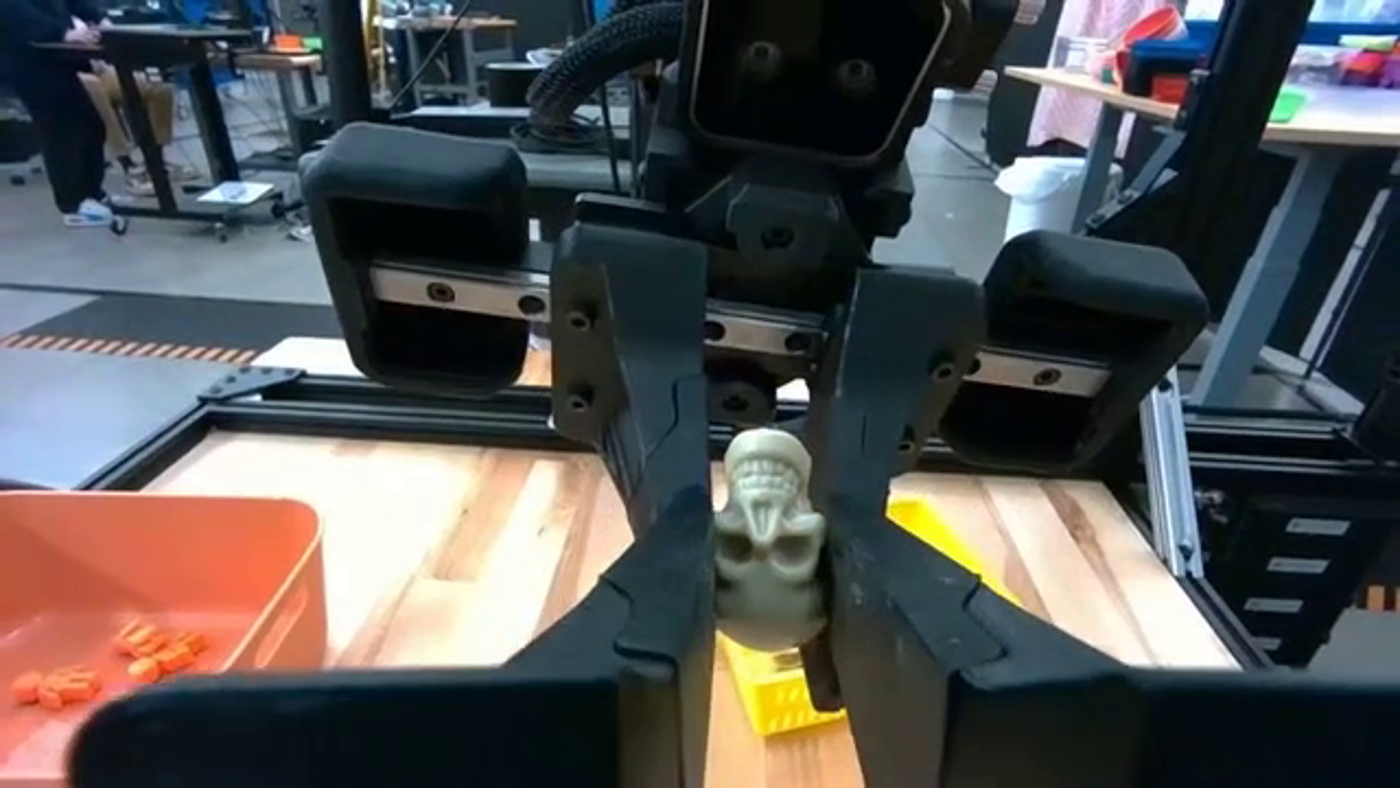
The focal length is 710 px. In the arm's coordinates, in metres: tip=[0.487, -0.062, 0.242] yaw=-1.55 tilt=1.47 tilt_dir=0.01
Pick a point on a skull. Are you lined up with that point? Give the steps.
Skull: at (771, 528)
Where the gripper would land if it went straight down: (771, 524)
Error right in the image ~ -0.002 m
Error up in the image ~ -0.011 m
Image right, in the arm's axes = (cos(yaw), sin(yaw)) = (cos(-1.55), sin(-1.55)) = (0.021, -1.000)
Image up, in the arm's axes = (-sin(yaw), cos(yaw)) = (1.000, 0.021)
Move = error right * image right + error up * image up = -0.002 * (0.021, -1.000) + (-0.011) * (1.000, 0.021) = (-0.011, 0.002) m
New position = tip + move = (0.487, -0.062) + (-0.011, 0.002) = (0.476, -0.060) m
Length of the move = sqrt((-0.011)**2 + 0.002**2) = 0.011 m
Lined up (within 0.02 m)? 0.011 < 0.02, so yes
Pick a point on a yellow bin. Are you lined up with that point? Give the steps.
Yellow bin: at (771, 681)
Where the gripper would land if it went straight down: (771, 524)
Error right in the image ~ 0.031 m
Error up in the image ~ 0.154 m (measured in the arm's xy plane; from this camera angle, the point appears below the landing spot)
Image right, in the arm's axes = (cos(yaw), sin(yaw)) = (cos(-1.55), sin(-1.55)) = (0.021, -1.000)
Image up, in the arm's axes = (-sin(yaw), cos(yaw)) = (1.000, 0.021)
Move = error right * image right + error up * image up = 0.031 * (0.021, -1.000) + 0.154 * (1.000, 0.021) = (0.155, -0.028) m
New position = tip + move = (0.487, -0.062) + (0.155, -0.028) = (0.642, -0.090) m
Length of the move = sqrt(0.155**2 + (-0.028)**2) = 0.158 m
Lined up (within 0.02 m)? 0.158 >= 0.02, so no
